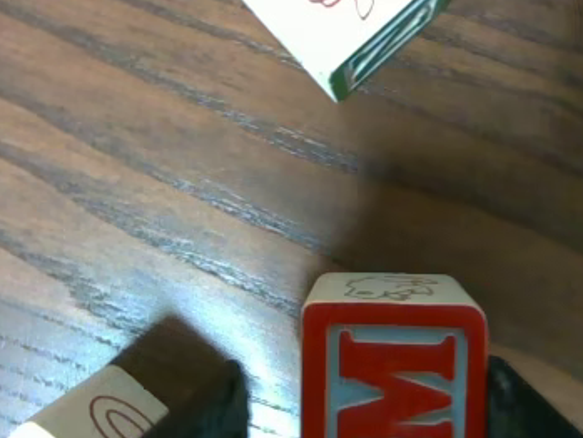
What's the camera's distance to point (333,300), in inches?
3.4 in.
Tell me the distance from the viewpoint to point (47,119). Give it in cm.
12.5 cm.
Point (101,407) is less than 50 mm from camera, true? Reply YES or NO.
NO.
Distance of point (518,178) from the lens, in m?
0.111 m.
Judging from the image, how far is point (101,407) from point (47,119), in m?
0.062 m.
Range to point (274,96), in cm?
11.7 cm.
